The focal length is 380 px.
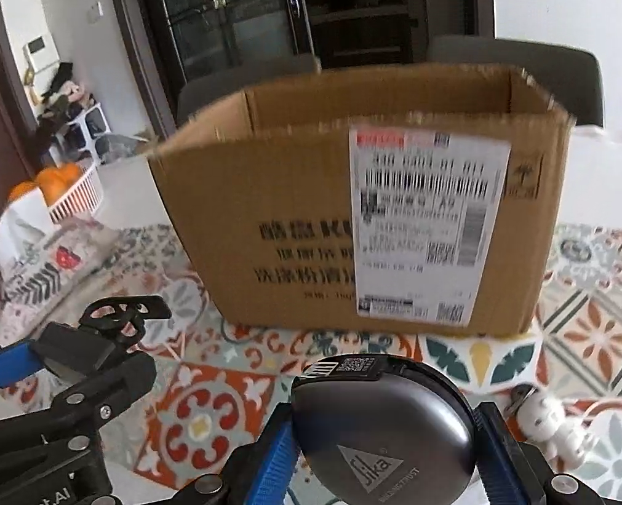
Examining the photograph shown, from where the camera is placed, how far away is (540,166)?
151 millimetres

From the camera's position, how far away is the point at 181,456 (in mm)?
227

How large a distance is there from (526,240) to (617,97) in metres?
1.47

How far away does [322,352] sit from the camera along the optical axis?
26.5cm

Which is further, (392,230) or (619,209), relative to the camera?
(619,209)

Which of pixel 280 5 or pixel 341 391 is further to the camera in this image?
pixel 280 5

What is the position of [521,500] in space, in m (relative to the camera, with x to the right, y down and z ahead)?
(0.040, 0.049, 0.055)

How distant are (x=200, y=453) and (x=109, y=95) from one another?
2.08 metres

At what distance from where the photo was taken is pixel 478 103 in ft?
0.88

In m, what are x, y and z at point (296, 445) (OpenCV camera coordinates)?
(-0.006, 0.054, 0.098)

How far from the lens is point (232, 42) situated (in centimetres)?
153.6

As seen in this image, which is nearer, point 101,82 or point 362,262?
point 362,262

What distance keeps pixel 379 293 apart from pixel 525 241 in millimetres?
95

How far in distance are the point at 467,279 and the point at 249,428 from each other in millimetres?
171

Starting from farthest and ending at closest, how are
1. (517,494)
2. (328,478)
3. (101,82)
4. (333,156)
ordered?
(101,82), (333,156), (328,478), (517,494)

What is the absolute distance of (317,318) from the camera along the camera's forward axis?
26.6 centimetres

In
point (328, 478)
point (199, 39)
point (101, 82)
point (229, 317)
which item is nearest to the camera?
point (328, 478)

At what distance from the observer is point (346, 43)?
3.03 metres

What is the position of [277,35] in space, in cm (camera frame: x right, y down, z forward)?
(-18.7, -95.3, 146.9)

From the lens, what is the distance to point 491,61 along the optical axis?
645 millimetres

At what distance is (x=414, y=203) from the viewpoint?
0.608 feet

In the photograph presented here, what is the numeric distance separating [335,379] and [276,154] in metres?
0.13

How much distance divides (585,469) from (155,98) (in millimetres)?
2053
